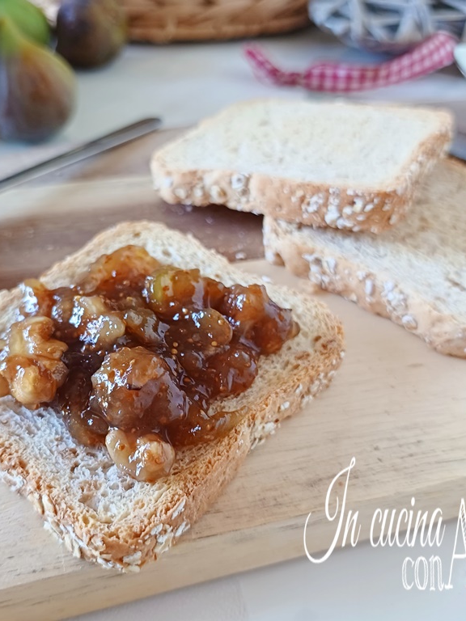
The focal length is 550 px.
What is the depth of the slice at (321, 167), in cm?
23.0
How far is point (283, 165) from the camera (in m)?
0.22
